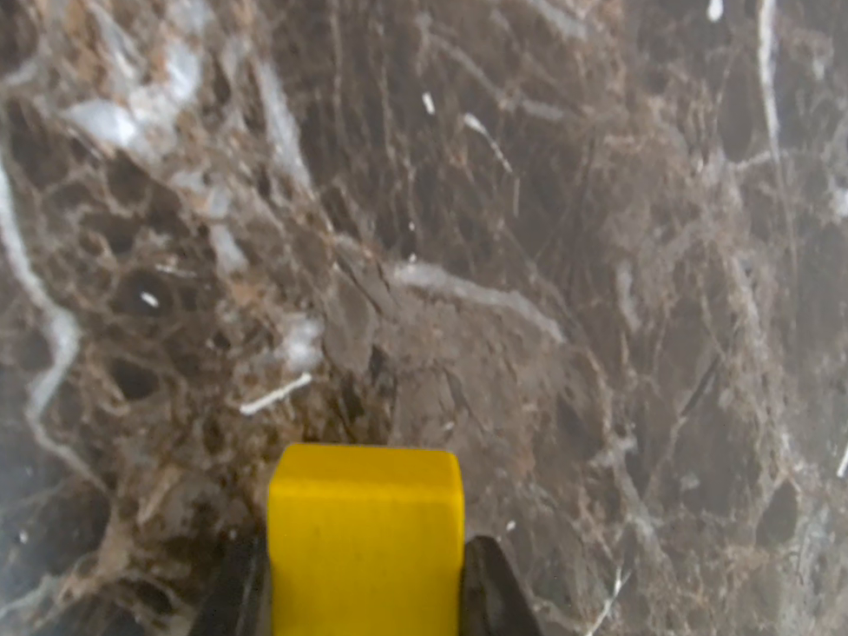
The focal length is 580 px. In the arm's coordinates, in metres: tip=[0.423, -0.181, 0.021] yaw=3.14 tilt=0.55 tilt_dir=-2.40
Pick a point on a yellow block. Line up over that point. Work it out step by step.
Yellow block: pixel (363, 508)
Spot straight below the gripper: (359, 567)
Error right in the image ~ -0.004 m
Error up in the image ~ 0.016 m
Image right, in the arm's axes = (cos(yaw), sin(yaw)) = (cos(3.14), sin(3.14)) = (-1.000, 0.002)
Image up, in the arm's axes = (-sin(yaw), cos(yaw)) = (-0.002, -1.000)
Move = error right * image right + error up * image up = -0.004 * (-1.000, 0.002) + 0.016 * (-0.002, -1.000) = (0.004, -0.016) m
Goal = tip + move = (0.423, -0.181) + (0.004, -0.016) = (0.427, -0.197) m
Length of the move = sqrt(0.004**2 + (-0.016)**2) = 0.016 m
Lined up to begin with (within 0.02 m)? 0.016 < 0.02, so yes
